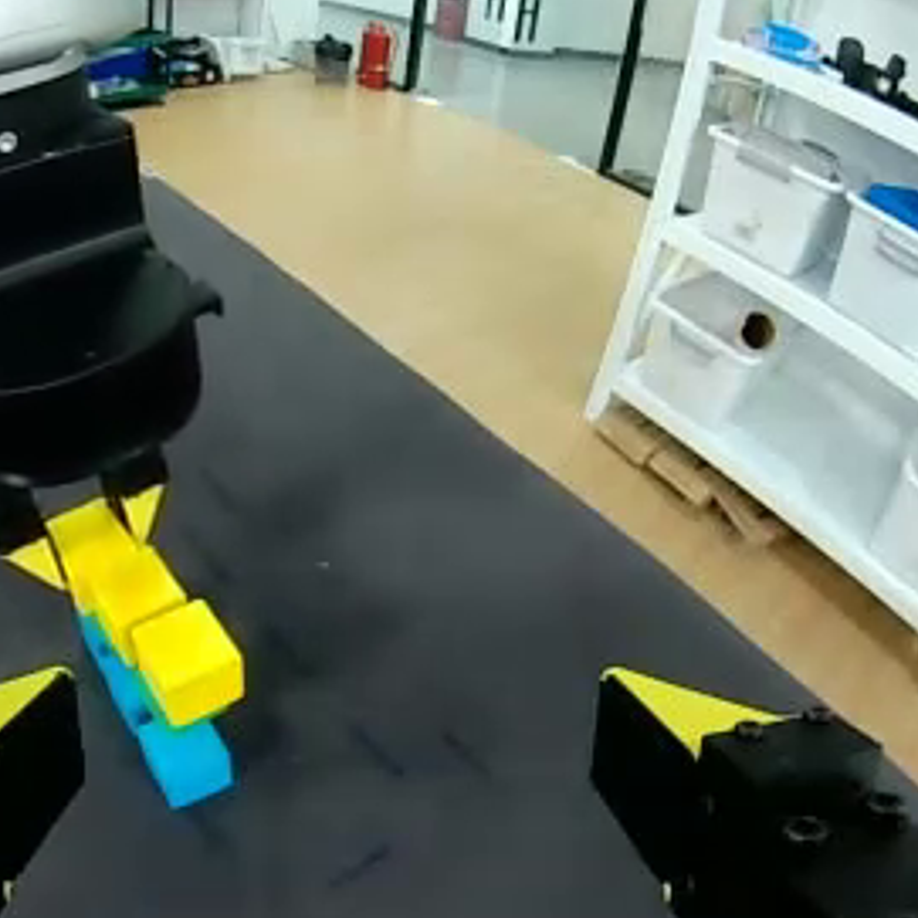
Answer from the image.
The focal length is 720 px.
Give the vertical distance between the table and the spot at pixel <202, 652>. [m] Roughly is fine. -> 0.09
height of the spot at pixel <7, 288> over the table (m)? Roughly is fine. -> 0.22
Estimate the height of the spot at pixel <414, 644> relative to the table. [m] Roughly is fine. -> 0.00
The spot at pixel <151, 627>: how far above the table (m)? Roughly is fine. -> 0.09
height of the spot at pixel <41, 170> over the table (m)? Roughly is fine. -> 0.25
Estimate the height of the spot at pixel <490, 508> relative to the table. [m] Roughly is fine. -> 0.00
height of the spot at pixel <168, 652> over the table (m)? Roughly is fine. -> 0.09
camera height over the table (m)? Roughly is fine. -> 0.31
